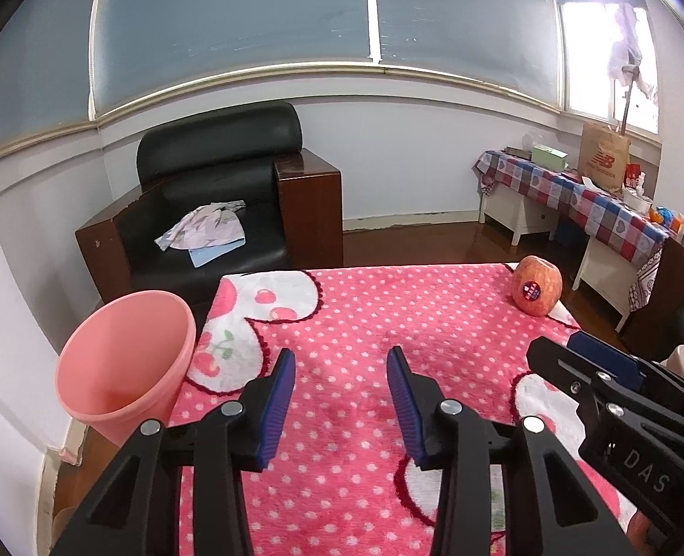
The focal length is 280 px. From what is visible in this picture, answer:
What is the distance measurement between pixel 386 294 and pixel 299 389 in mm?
177

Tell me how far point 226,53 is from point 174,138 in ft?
1.704

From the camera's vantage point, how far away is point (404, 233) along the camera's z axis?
5.549 feet

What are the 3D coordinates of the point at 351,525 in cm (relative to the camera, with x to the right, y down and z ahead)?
(0.7, 18.1, 14.8)

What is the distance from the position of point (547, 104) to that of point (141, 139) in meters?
2.663

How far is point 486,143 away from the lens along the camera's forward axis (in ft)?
5.130

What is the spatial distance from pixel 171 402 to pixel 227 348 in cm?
9.5

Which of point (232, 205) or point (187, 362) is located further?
point (232, 205)

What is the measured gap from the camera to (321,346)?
1.006ft

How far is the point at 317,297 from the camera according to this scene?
1.244ft

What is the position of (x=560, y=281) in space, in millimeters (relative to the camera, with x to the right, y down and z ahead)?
(298, 3, 302)

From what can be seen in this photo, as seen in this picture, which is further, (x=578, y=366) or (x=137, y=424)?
(x=137, y=424)

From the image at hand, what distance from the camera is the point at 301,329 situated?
330mm

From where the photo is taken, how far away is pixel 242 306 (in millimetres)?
367

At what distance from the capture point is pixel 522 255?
1.463 m

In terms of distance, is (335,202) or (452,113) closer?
(335,202)

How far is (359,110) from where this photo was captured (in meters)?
1.335

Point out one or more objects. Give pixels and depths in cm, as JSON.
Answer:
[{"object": "pink bin", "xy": [120, 367], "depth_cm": 33.2}, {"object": "pink polka-dot blanket", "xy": [358, 322], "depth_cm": 34.1}]
